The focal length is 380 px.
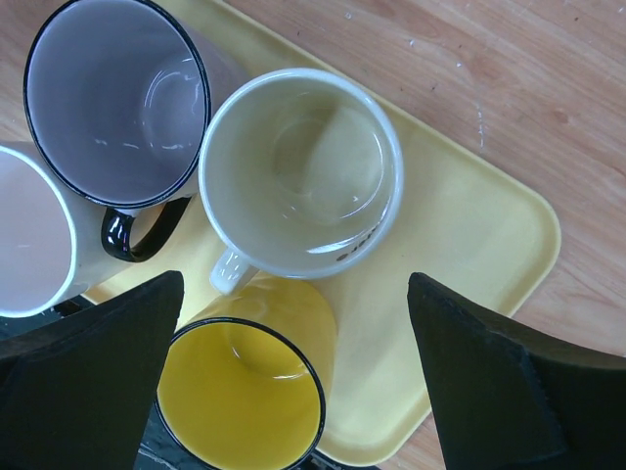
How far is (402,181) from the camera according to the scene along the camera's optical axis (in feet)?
0.456

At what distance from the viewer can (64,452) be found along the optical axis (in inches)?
3.12

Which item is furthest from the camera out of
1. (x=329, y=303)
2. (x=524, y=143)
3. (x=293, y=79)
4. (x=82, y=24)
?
(x=329, y=303)

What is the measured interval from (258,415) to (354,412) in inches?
3.03

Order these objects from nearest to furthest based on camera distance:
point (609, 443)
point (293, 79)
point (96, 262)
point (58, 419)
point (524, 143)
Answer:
1. point (609, 443)
2. point (58, 419)
3. point (293, 79)
4. point (96, 262)
5. point (524, 143)

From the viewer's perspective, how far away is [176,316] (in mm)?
145

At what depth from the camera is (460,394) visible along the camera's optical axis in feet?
0.329

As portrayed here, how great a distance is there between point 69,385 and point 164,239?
150 millimetres

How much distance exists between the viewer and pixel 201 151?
15.1 centimetres

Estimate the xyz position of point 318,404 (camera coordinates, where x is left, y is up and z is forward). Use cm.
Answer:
(-0.4, -8.7, 19.1)

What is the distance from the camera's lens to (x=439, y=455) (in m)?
0.267

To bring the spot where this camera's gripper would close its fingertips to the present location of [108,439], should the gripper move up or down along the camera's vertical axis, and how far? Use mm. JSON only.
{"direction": "down", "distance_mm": 33}

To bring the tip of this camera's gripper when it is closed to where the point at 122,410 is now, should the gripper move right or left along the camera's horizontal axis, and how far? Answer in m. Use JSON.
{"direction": "left", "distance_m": 0.045}

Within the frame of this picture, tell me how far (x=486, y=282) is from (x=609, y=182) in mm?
87

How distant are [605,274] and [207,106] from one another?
24.0cm

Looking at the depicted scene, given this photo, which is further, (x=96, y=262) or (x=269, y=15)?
(x=269, y=15)

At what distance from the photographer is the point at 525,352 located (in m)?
0.073

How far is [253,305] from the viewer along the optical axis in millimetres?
191

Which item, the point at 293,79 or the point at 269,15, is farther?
the point at 269,15

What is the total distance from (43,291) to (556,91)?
299 mm

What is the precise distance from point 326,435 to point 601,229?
8.81 inches

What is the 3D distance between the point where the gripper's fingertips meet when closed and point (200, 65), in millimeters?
94

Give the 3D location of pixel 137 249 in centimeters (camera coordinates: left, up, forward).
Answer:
(9.2, -0.9, 20.2)

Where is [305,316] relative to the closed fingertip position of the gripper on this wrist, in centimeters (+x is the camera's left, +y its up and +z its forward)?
(-0.4, -2.7, 6.2)

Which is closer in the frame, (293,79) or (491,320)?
(491,320)

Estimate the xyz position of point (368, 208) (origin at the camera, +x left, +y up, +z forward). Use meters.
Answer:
(-0.036, 0.015, 0.236)

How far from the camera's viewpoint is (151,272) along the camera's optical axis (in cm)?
27.5
